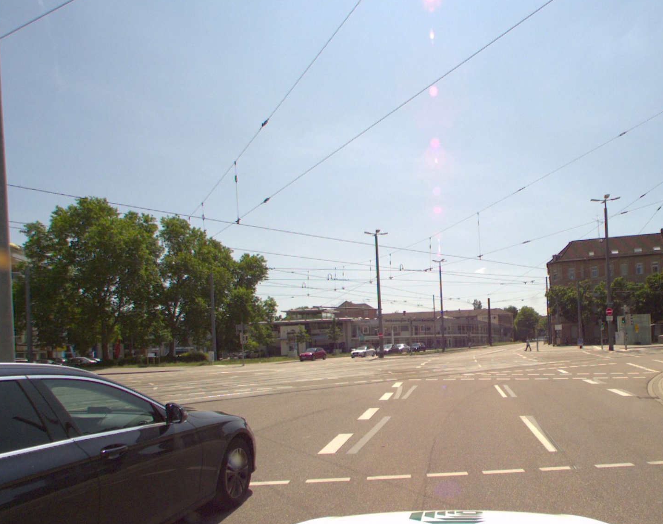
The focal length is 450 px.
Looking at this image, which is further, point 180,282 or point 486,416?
point 180,282

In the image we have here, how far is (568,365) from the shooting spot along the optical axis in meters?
19.7

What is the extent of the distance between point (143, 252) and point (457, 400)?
173 ft

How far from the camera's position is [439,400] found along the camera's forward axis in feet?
36.3

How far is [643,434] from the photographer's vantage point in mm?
5951

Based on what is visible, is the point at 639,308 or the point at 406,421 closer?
the point at 406,421

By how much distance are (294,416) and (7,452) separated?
783 centimetres

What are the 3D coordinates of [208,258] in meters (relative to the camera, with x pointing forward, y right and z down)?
(70.45, -16.29, 0.00)

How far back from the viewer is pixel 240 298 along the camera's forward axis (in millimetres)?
73299

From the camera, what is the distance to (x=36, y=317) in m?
55.4

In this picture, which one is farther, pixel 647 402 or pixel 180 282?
pixel 180 282

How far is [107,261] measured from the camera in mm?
56148

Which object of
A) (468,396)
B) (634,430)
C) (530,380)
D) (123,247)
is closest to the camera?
(634,430)

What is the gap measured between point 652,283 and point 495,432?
7095 centimetres

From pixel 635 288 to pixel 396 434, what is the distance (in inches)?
3003

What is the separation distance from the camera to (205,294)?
65.4m

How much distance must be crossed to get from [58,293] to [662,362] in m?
59.1

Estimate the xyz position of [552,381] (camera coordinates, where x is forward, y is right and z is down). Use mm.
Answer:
(13914, 7616, 3957)

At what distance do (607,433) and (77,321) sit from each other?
64.9 metres

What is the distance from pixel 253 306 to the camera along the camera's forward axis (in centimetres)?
7374

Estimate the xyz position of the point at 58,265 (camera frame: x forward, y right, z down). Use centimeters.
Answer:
(6001, -2939, 103)

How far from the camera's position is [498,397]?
1095 centimetres

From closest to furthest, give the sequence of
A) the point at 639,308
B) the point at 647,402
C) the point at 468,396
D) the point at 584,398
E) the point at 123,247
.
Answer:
the point at 647,402 → the point at 584,398 → the point at 468,396 → the point at 123,247 → the point at 639,308
